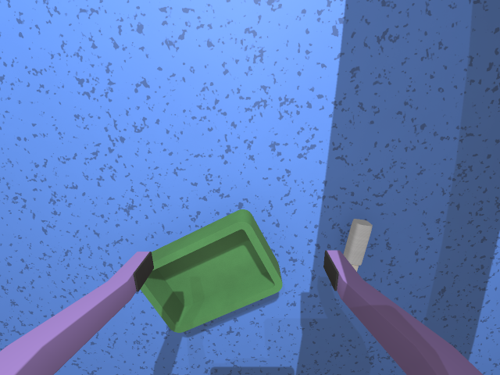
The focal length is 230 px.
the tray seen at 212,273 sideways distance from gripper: Left 3.1 cm.
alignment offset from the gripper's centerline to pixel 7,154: Left 20.3 cm / up 5.3 cm.
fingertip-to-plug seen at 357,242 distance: 12.0 cm.
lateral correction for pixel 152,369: Left 10.5 cm.
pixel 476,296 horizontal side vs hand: Right.
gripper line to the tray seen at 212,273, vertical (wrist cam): Down 6.3 cm.
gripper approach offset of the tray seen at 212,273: 6.9 cm.
